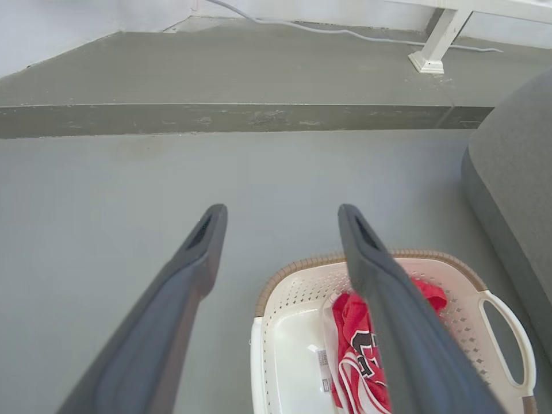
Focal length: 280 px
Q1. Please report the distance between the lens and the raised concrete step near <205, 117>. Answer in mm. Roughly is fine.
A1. About 540 millimetres

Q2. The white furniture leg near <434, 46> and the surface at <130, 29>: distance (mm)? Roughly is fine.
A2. About 707 millimetres

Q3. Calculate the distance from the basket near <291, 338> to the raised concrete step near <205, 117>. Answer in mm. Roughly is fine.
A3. About 419 millimetres

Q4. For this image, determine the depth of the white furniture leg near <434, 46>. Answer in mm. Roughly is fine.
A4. About 643 millimetres

